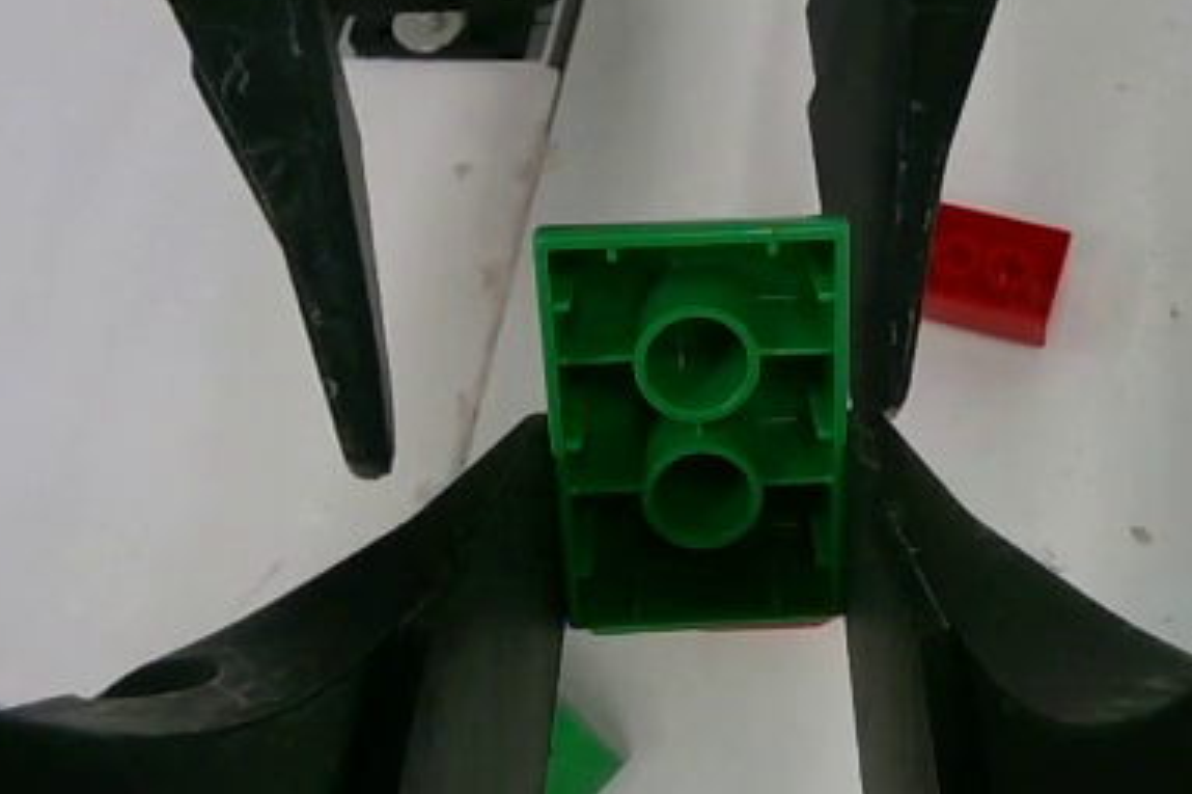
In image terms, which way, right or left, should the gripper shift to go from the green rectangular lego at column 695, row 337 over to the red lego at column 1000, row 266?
right
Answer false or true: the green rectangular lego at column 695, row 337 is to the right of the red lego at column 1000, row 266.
false
